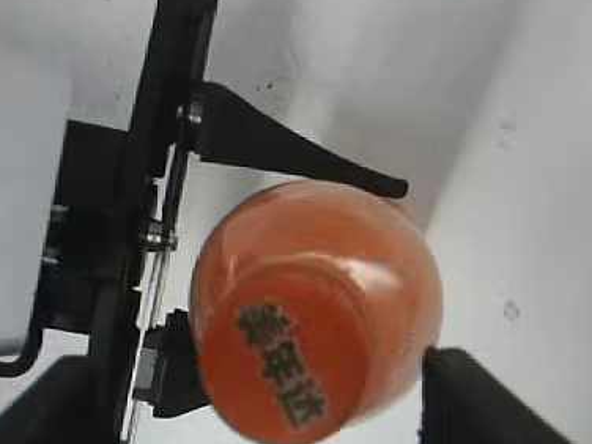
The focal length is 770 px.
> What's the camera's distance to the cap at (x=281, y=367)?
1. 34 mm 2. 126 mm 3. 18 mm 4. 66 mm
2.
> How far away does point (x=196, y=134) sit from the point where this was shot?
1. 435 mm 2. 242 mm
2.
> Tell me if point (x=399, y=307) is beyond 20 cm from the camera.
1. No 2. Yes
1.
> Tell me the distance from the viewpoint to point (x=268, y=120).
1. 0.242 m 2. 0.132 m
1.
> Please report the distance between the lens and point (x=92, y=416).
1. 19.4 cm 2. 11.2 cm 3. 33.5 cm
2.
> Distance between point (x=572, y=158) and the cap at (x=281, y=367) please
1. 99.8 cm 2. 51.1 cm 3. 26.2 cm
3.
